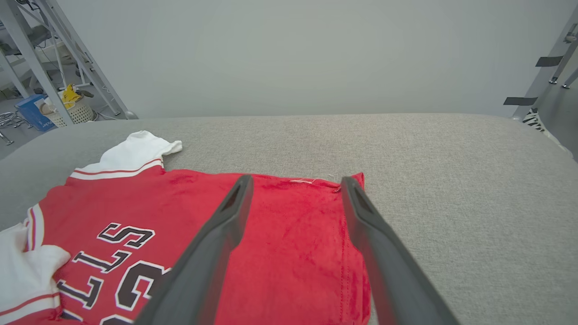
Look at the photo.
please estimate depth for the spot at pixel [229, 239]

About 8 centimetres from the camera.

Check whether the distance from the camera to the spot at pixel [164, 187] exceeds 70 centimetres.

no

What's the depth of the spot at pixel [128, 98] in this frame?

77 centimetres.

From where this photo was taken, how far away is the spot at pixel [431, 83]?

Depth: 51 centimetres.

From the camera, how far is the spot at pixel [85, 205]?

About 29 centimetres from the camera.

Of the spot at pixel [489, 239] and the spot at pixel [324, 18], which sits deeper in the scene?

The spot at pixel [324, 18] is further away.

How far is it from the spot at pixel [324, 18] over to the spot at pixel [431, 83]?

I'd say 29 centimetres.

